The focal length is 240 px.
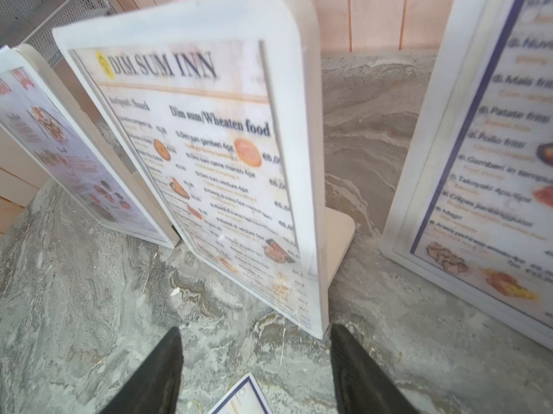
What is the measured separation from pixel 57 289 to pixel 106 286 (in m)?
0.105

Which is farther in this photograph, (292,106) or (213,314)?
(213,314)

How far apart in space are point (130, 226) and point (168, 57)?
0.281 m

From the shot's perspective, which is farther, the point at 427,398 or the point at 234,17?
the point at 427,398

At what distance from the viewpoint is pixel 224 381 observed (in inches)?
8.71

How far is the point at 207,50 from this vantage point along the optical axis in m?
0.077

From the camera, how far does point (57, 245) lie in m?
0.397

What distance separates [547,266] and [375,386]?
0.142 metres

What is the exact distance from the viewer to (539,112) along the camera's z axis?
10.8 centimetres

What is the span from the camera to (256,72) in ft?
0.238

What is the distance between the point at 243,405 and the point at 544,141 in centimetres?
25.1

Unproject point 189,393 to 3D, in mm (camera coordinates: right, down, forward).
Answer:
(-82, 163, 226)

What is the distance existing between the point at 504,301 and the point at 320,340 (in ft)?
0.423

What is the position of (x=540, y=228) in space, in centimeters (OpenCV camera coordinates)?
(13.3, 1.0, 13.5)

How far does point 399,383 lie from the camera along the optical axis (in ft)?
0.610

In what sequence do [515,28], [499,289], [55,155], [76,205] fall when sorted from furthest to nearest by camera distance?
[76,205] > [55,155] > [499,289] > [515,28]

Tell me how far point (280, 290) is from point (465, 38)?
0.552ft

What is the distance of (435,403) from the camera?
17.6cm

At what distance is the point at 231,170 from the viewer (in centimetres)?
11.9

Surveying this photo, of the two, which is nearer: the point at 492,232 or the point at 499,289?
the point at 492,232

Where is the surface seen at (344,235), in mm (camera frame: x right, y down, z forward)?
(63, 25, 236)

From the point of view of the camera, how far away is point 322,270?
13.6 cm

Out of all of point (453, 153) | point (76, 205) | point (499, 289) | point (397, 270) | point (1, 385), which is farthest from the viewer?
point (76, 205)
